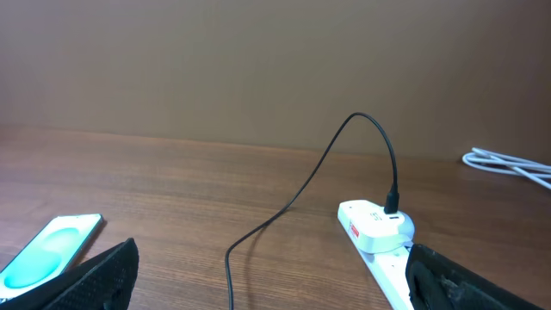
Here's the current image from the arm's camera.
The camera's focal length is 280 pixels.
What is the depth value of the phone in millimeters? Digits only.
329
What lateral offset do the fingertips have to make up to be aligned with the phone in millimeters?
266 to the left
